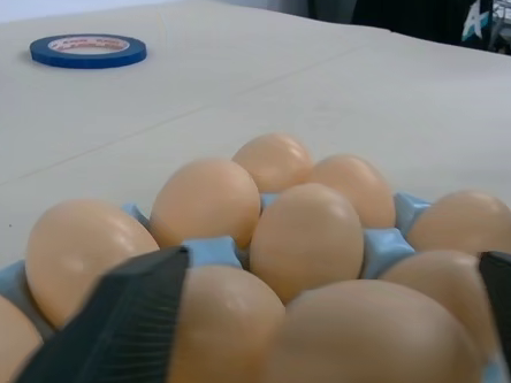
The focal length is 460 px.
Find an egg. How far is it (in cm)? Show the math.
Pixel: (307, 244)
Opposite edges: (250, 259), (358, 220)
Apparent size = √((358 − 250)² + (259 − 220)²) = 115 px
True size ≈ 3.9 cm
Depth = focal length × true size / apparent size = 460 × 3.9 / 115 = 15.6 cm
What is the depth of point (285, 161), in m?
0.202
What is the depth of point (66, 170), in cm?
28.0
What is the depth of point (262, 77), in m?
0.483
